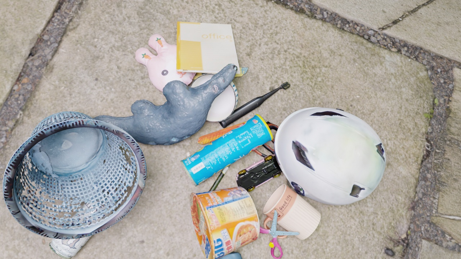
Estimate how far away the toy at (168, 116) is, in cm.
74.4
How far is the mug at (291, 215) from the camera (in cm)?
76.6
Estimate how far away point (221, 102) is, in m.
0.76
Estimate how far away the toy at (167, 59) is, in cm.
81.1
